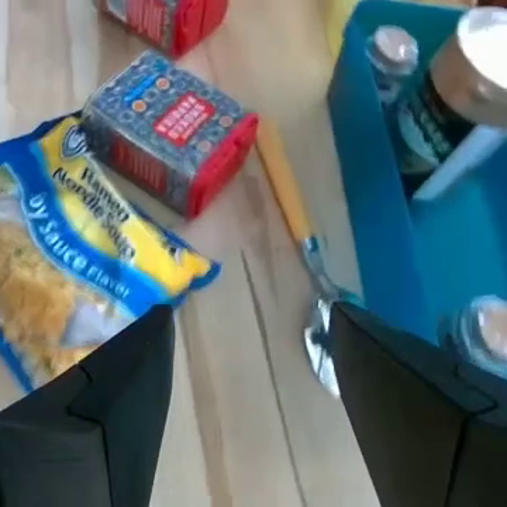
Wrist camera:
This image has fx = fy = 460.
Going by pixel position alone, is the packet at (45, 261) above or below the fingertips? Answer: above
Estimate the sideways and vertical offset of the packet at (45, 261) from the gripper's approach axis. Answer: left by 9.5 cm / down by 2.7 cm
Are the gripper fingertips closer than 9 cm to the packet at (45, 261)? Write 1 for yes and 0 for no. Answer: 0
